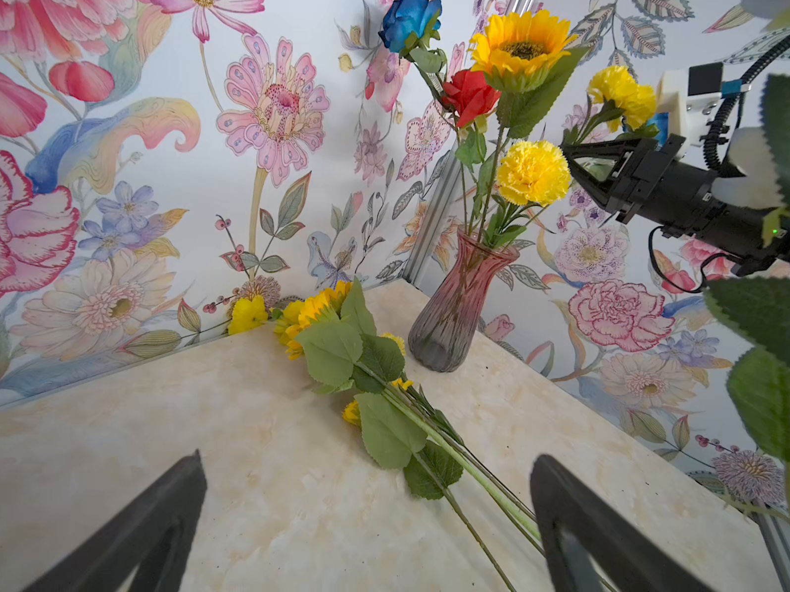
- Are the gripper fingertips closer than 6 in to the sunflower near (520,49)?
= no
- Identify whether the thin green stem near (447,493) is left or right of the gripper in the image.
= right
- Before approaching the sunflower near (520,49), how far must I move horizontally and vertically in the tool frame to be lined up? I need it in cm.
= right by 14.2 and up by 13.3
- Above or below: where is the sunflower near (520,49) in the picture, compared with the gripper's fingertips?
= above
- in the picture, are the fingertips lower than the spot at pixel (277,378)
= yes
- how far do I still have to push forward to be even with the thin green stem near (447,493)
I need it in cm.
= 16.1
